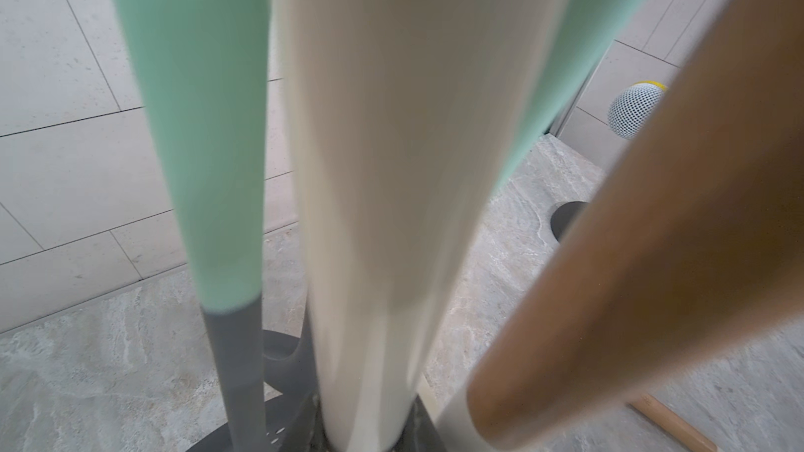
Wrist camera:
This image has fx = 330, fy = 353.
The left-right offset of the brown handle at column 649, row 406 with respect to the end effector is 28.4 centimetres to the right.
